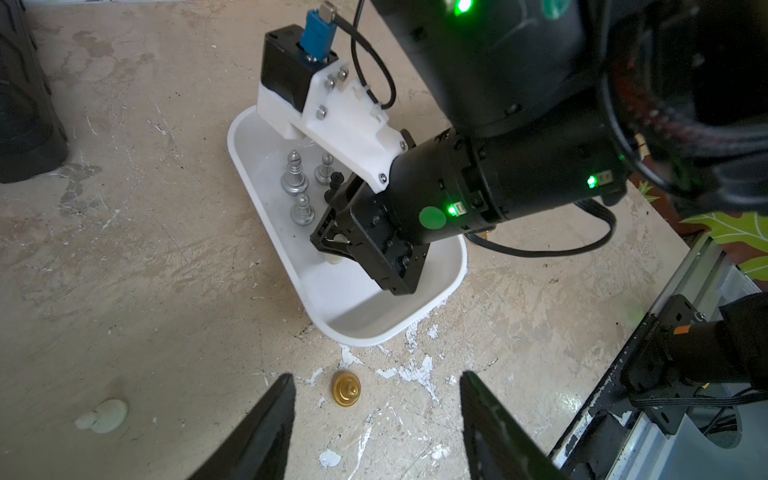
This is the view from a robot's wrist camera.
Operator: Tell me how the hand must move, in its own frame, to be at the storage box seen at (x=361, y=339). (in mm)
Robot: Move 15 mm left, 70 mm down and 87 mm forward.
